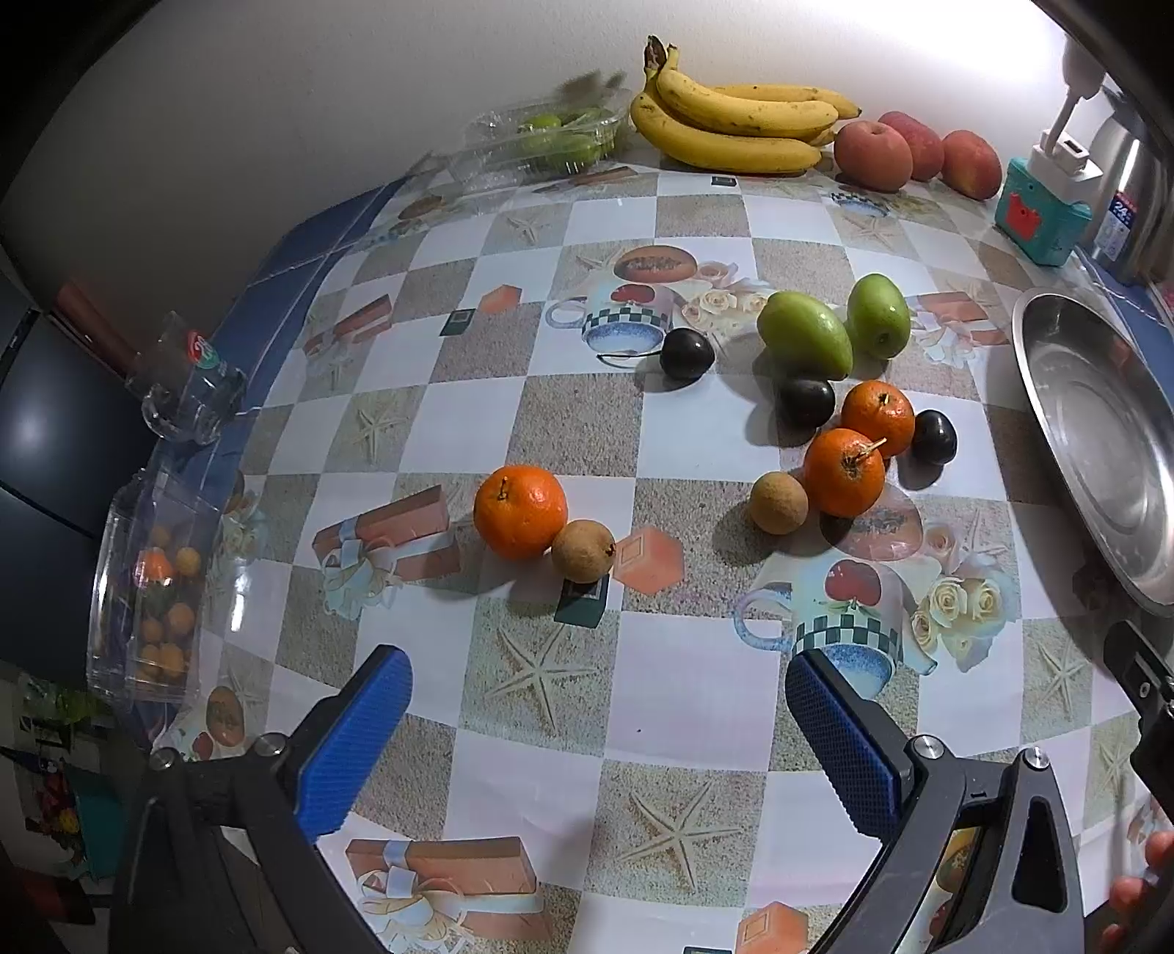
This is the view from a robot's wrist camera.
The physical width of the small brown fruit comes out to 1.0 in.
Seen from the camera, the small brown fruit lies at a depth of 6.7 in.
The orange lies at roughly 6.8 in from the camera.
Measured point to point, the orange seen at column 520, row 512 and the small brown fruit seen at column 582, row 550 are 1.1 in apart.
